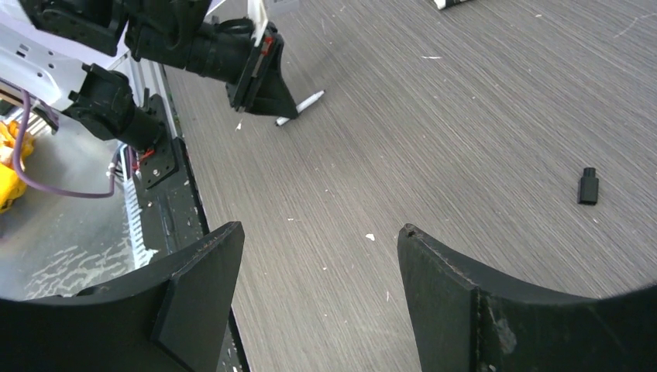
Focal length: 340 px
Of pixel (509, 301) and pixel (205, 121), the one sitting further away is pixel (205, 121).
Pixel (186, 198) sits 50.5 cm from the camera.
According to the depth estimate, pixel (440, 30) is 43.2 cm from the camera.
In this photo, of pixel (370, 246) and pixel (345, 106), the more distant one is pixel (345, 106).
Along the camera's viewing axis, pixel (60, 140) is 74.2 cm out.
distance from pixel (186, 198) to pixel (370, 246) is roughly 29.8 cm
